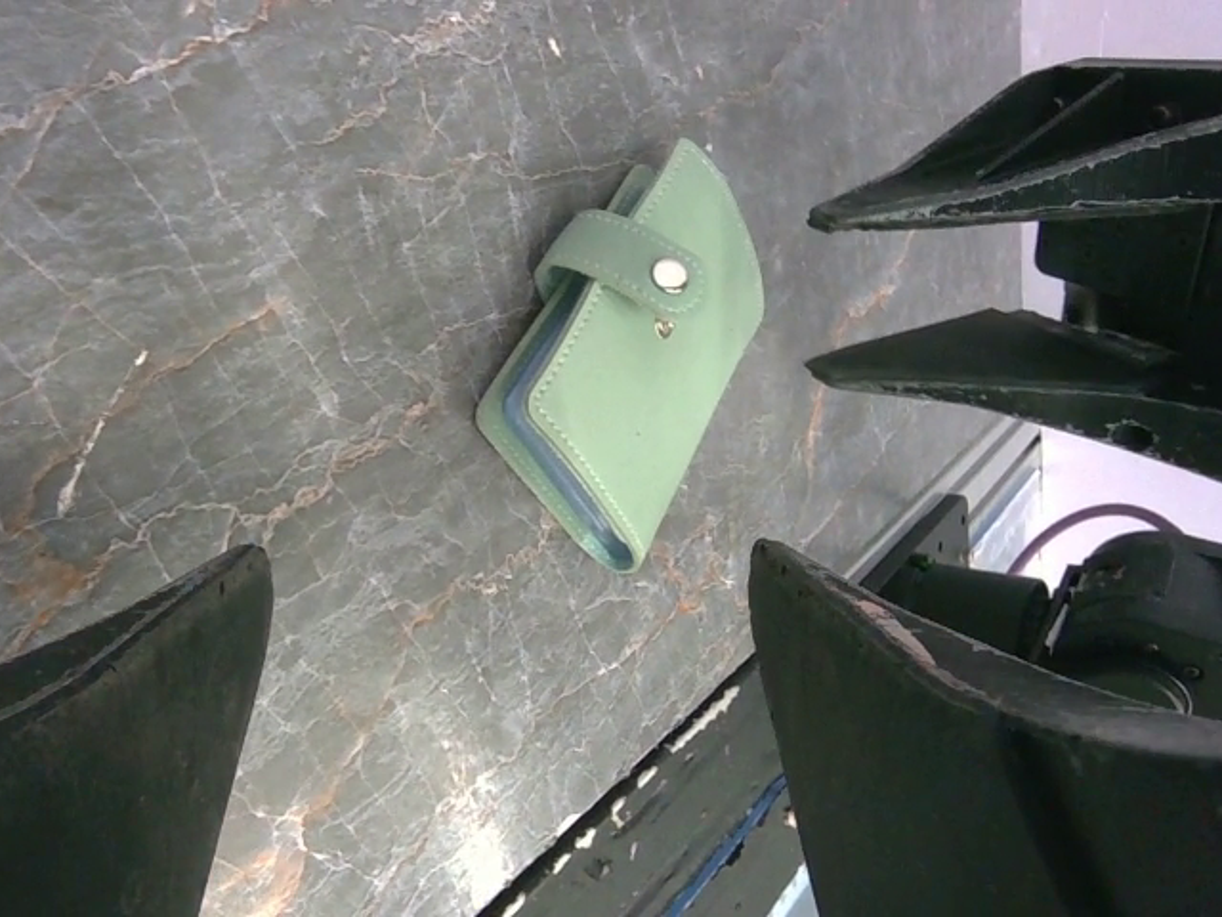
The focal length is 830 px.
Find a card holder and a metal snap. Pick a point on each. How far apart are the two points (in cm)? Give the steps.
Card holder: pixel (602, 396), depth ≈ 21.2 cm
Metal snap: pixel (669, 276), depth ≈ 21.1 cm
Gap across the image ≈ 3.5 cm
Depth gap = 21.2 - 21.1 = 0.1 cm
Distance = sqrt(gap across the image^2 + depth gap^2) = sqrt(3.5^2 + 0.1^2) = 3.5 cm
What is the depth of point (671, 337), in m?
0.231
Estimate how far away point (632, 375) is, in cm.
22.2
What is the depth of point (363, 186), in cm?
18.5
